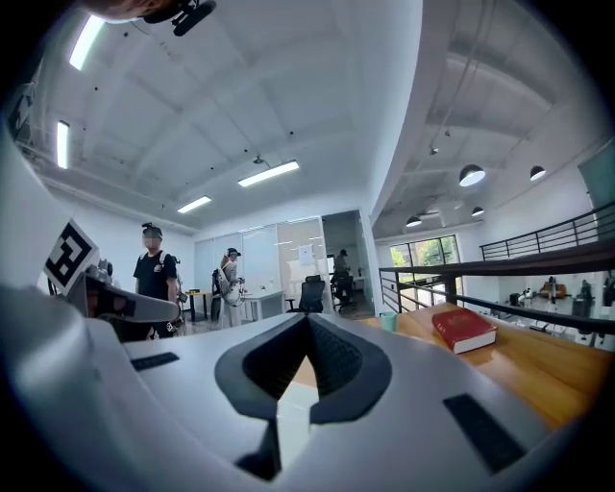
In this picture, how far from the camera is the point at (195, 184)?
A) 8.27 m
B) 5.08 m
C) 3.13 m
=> C)
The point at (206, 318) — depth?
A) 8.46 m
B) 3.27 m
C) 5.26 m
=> B)
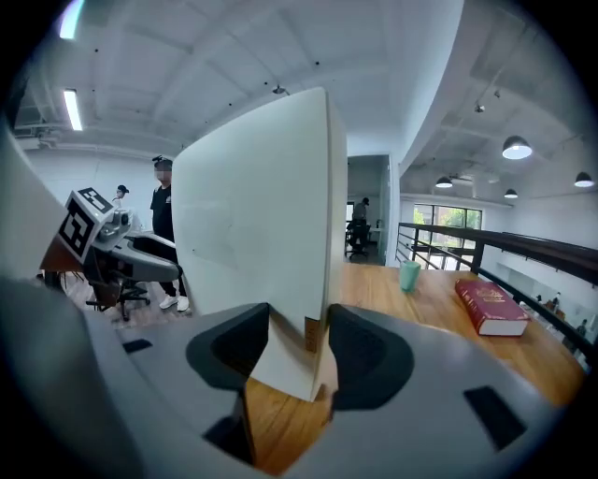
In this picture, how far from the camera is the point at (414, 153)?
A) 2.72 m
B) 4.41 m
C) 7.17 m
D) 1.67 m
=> D)
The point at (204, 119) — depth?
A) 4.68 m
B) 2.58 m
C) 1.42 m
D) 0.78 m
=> B)
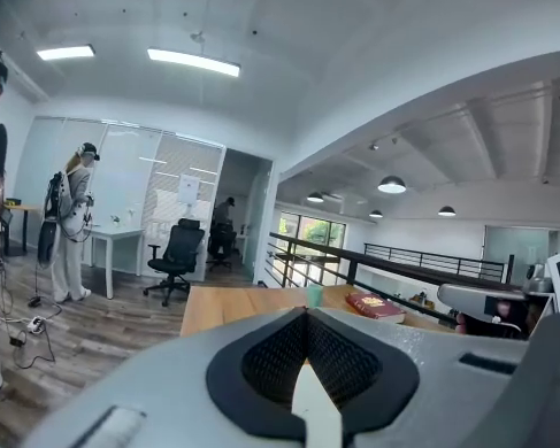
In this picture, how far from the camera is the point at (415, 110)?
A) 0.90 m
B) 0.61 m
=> A)
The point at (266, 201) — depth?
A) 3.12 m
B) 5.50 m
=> A)
